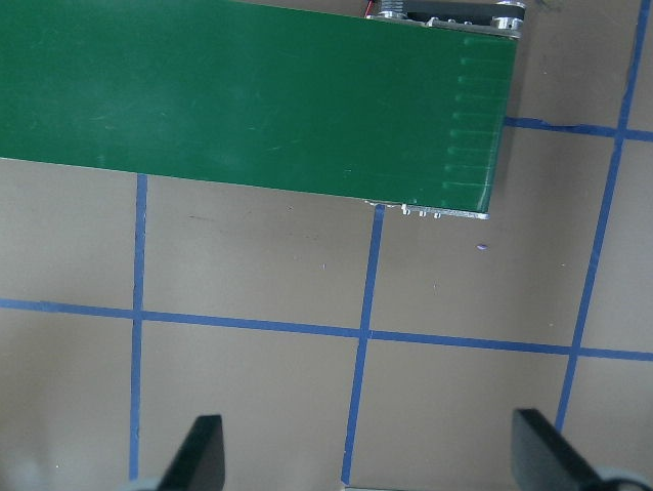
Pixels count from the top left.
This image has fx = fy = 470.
> i need the depth for the surface at (440, 18)
[centimetres] Use a full sentence.
The scene depth at the surface at (440, 18) is 40.8 cm.
> Does the surface at (142, 107) sit beyond the 100 cm mark from the camera?
No
> For this image, determine the depth of the surface at (20, 187). [centimetres] Use a full sentence.
In this image, the depth of the surface at (20, 187) is roughly 48.2 cm.
